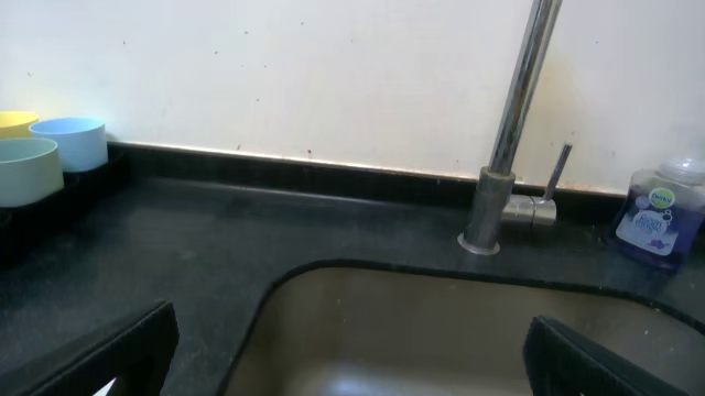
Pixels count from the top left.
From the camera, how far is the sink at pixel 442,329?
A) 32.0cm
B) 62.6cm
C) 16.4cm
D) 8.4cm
A)
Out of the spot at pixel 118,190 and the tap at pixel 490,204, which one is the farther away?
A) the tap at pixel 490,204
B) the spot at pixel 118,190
B)
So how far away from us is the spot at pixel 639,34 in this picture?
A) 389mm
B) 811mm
A)
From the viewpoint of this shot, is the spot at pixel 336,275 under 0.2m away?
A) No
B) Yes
A)
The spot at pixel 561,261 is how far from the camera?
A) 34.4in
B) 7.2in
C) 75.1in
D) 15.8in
D)
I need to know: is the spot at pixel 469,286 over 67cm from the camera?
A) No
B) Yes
A)
